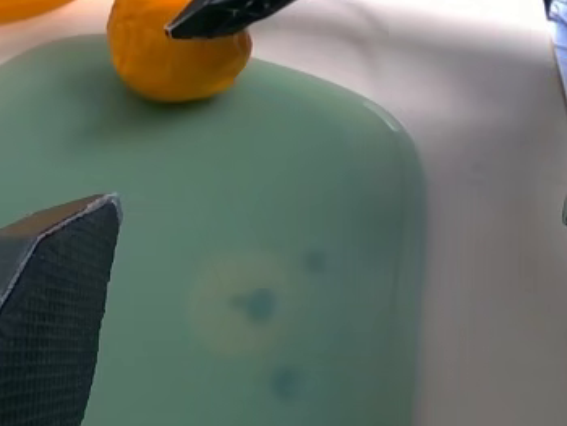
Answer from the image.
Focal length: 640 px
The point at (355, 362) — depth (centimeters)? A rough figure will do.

about 22 cm

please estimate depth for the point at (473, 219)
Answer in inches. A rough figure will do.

about 11 in

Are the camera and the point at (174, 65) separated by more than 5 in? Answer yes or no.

yes

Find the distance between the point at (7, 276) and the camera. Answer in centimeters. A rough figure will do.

about 7 cm

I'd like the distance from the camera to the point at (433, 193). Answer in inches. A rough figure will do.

about 12 in

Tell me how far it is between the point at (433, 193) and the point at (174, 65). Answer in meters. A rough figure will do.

about 0.13 m

